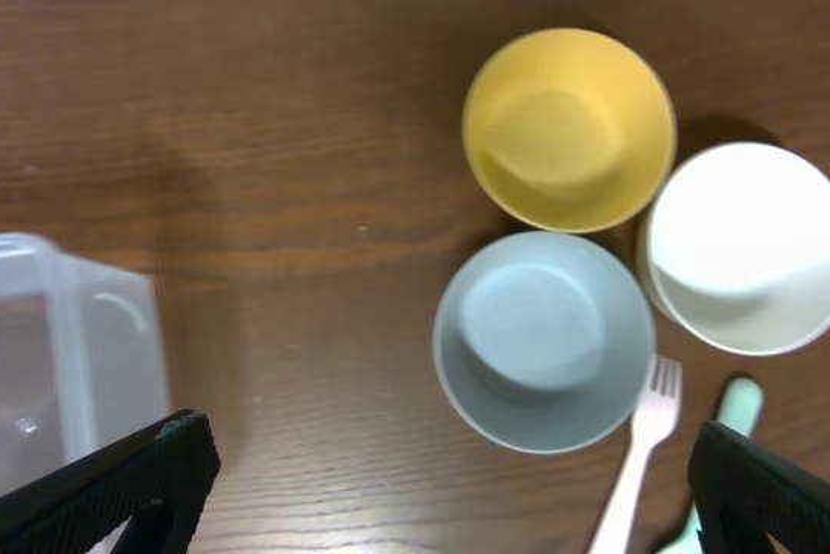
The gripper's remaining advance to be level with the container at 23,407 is 16.8 cm.
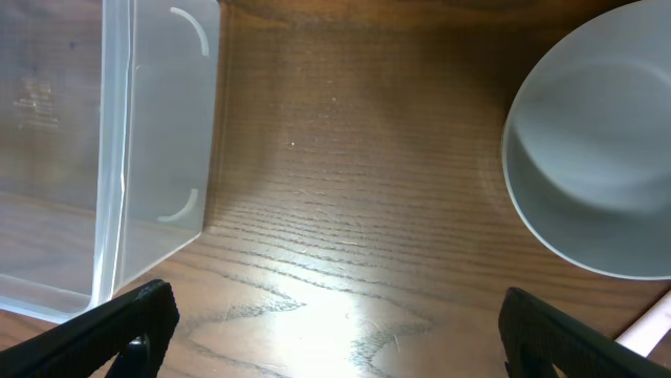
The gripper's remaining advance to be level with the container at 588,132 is 11.2 cm.
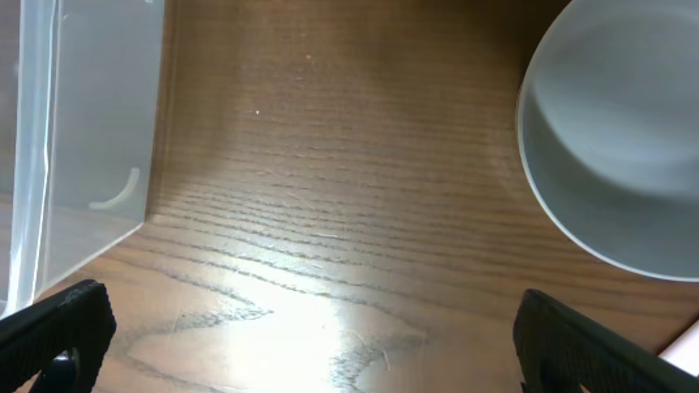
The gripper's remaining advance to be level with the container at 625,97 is 11.2 cm.
